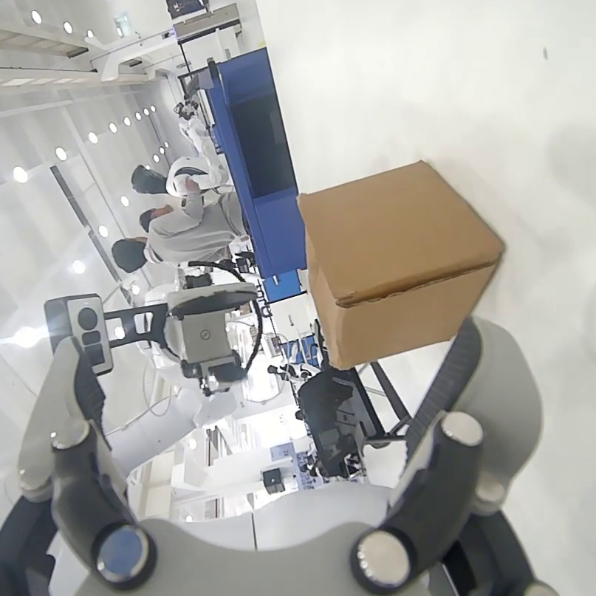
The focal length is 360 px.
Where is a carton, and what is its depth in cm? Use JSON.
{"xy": [393, 253], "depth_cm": 17.1}
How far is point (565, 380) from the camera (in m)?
0.148
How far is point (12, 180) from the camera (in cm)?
488.5
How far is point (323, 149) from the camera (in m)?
0.425
